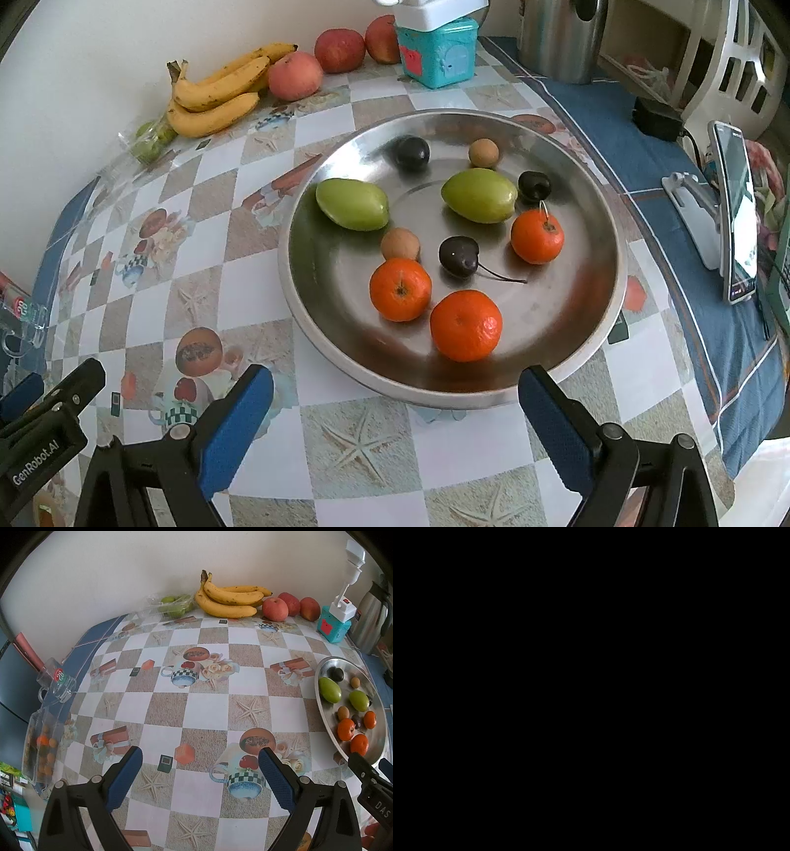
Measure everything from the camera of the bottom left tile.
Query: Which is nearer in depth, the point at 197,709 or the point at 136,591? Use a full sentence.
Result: Between the point at 197,709 and the point at 136,591, the lens is nearest to the point at 197,709.
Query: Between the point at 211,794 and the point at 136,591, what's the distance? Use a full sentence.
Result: From the point at 211,794 to the point at 136,591 it is 24.9in.
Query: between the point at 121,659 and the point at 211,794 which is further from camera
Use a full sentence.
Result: Comparing the point at 211,794 and the point at 121,659, the more distant object is the point at 121,659.
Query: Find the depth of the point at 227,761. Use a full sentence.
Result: The point at 227,761 appears at a camera distance of 7.5in.
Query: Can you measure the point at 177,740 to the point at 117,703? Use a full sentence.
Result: From the point at 177,740 to the point at 117,703 it is 5.9in.
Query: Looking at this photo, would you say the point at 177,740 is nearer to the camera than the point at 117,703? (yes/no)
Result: Yes.
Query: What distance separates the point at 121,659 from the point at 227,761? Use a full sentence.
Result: The point at 227,761 lies at a distance from the point at 121,659 of about 12.9in.
